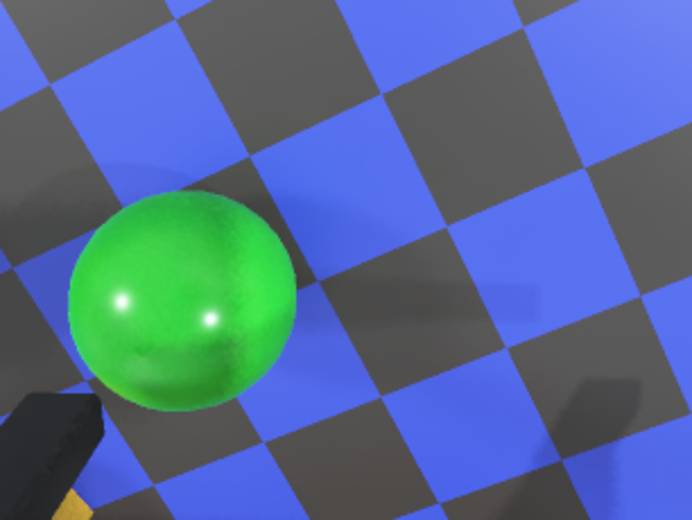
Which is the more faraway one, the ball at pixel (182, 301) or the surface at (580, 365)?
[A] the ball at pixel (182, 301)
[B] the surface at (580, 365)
B
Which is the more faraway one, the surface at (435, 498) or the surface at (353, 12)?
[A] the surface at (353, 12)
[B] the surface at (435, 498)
B
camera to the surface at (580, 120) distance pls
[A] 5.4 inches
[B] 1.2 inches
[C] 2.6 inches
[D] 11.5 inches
A
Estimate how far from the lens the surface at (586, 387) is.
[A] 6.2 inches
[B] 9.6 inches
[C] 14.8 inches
A
